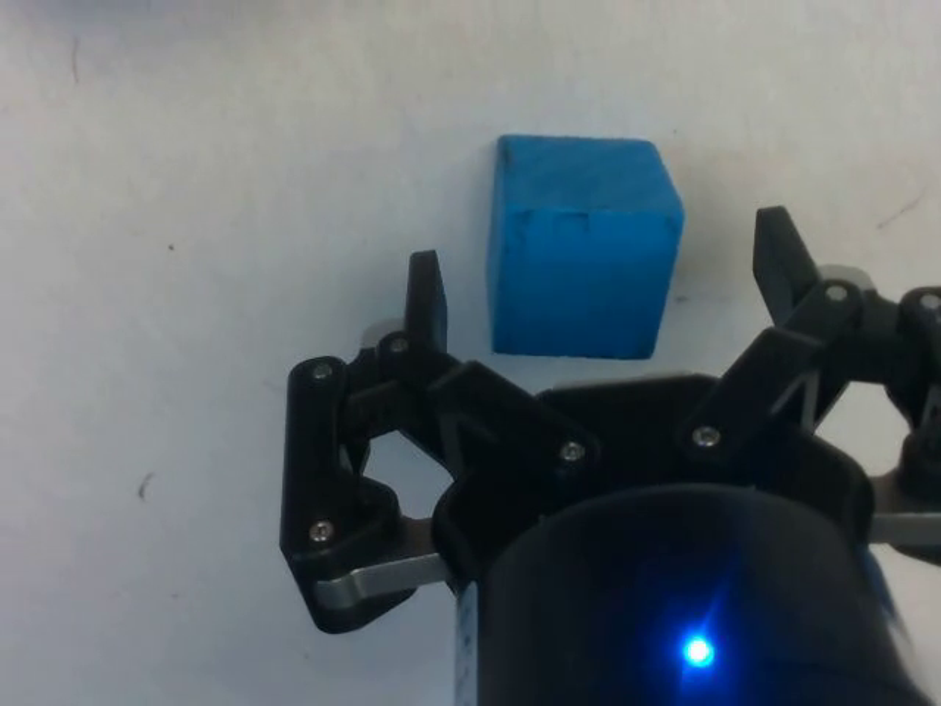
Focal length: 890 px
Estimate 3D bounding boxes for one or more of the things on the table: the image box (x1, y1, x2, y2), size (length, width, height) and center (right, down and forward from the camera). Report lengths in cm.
1. blue cube: [488, 135, 684, 359]; [5.0, 4.8, 5.1]; [3.1, -3.4, 27.0] cm

